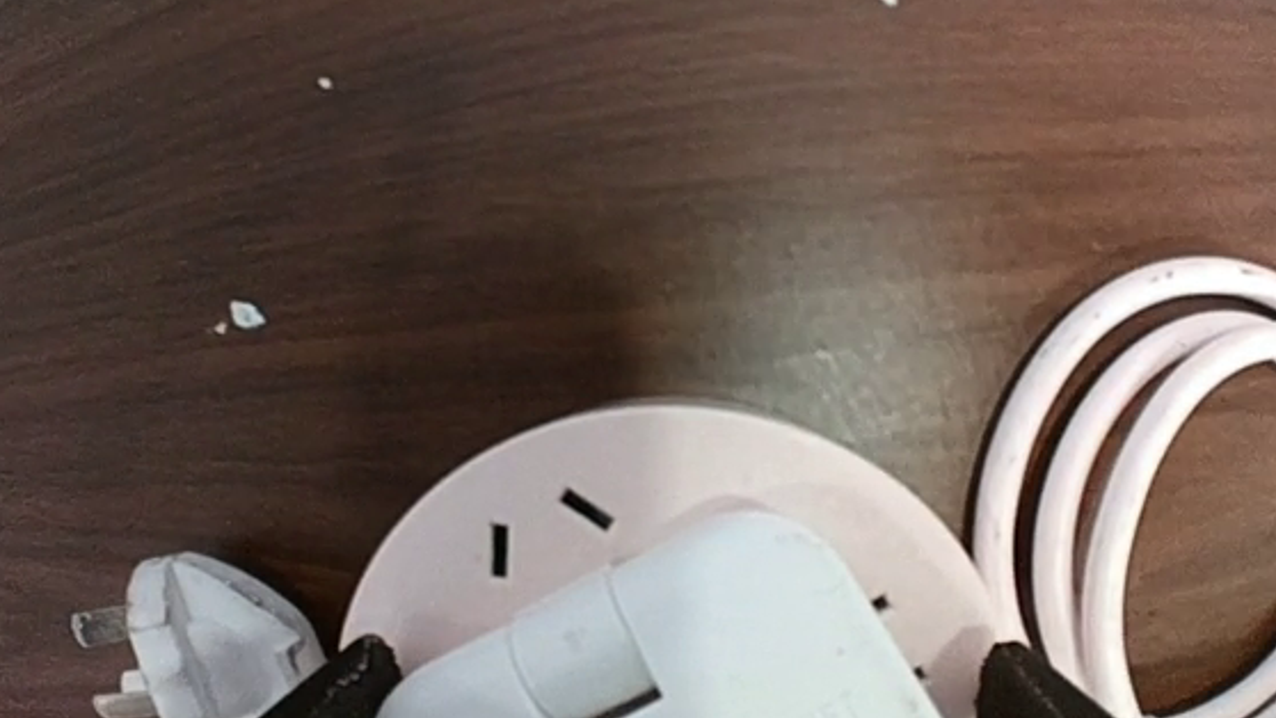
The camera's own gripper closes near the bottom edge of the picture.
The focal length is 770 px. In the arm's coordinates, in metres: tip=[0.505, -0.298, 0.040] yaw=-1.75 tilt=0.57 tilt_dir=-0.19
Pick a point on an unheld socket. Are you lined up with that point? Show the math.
Unheld socket: at (469, 522)
Going straight down, the gripper lands at: (691, 690)
Error right in the image ≈ -0.028 m
Error up in the image ≈ 0.022 m
Image right, in the arm's axes = (cos(yaw), sin(yaw)) = (cos(-1.75), sin(-1.75)) = (-0.178, -0.984)
Image up, in the arm's axes = (-sin(yaw), cos(yaw)) = (0.984, -0.178)
Move = error right · image right + error up · image up = -0.028 · (-0.178, -0.984) + 0.022 · (0.984, -0.178) = (0.027, 0.024) m
Target = tip + move = (0.505, -0.298) + (0.027, 0.024) = (0.532, -0.274) m
Distance to move = √(0.027² + 0.024²) = 0.036 m
Lined up (within 0.02 m)? 0.036 ≥ 0.02, so no
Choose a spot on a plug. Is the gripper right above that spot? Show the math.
Plug: at (218, 648)
Going straight down, the gripper lands at: (691, 690)
Error right in the image ≈ -0.082 m
Error up in the image ≈ -0.007 m (as if seen from straight overhead; perspective puts the point's pixel above the landing spot)
Image right, in the arm's axes = (cos(yaw), sin(yaw)) = (cos(-1.75), sin(-1.75)) = (-0.178, -0.984)
Image up, in the arm's axes = (-sin(yaw), cos(yaw)) = (0.984, -0.178)
Move = error right · image right + error up · image up = -0.082 · (-0.178, -0.984) + (-0.007) · (0.984, -0.178) = (0.008, 0.082) m
Target = tip + move = (0.505, -0.298) + (0.008, 0.082) = (0.513, -0.216) m
Distance to move = √(0.008² + 0.082²) = 0.082 m
Lined up (within 0.02 m)? 0.082 ≥ 0.02, so no
